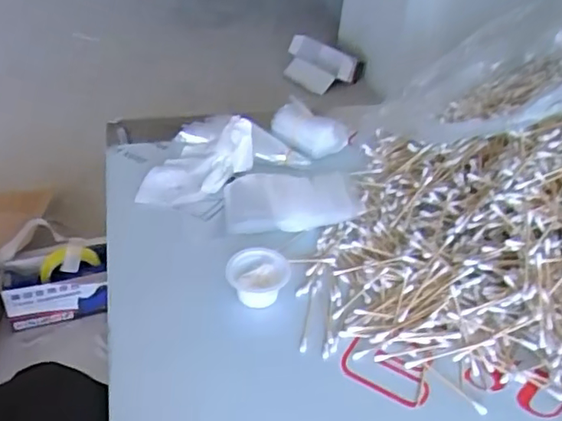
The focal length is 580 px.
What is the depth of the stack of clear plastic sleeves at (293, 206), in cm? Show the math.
Opposite edges: (223, 208), (361, 203)
Actual span ≈ 14.1 cm
Apparent span = √((361 - 223)² + (208 - 203)²) = 138 px
Distance = focal length · actual span / apparent span = 580 · 14.1 / 138 = 59.3 cm
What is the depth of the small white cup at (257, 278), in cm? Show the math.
Opposite edges: (225, 275), (291, 275)
Actual span ≈ 5.7 cm
Apparent span = 291 - 225 = 66 px
Distance = focal length · actual span / apparent span = 580 · 5.7 / 66 = 50.1 cm
